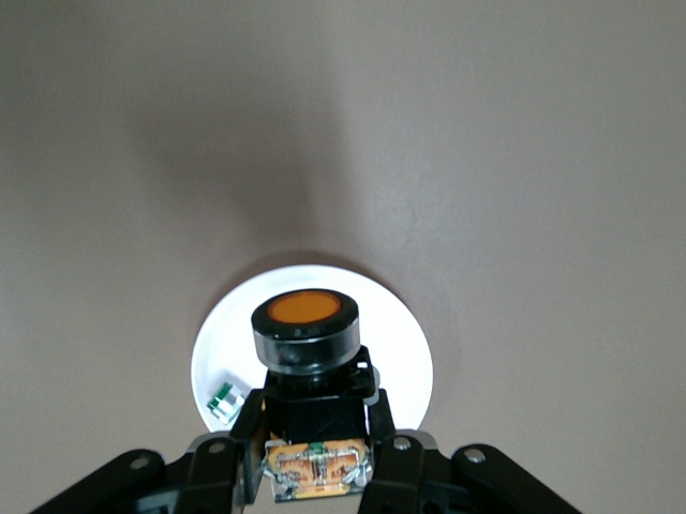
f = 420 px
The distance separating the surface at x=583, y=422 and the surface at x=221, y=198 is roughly 349 mm.
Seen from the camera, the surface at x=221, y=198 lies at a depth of 301 mm.
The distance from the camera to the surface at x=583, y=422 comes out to 350 mm.
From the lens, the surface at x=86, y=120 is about 287 mm away.
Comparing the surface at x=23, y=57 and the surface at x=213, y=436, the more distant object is the surface at x=23, y=57.
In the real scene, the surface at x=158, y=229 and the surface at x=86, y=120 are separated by 88 mm, point to point.
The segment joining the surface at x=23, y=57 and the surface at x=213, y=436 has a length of 302 mm.
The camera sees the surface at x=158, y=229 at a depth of 306 mm.
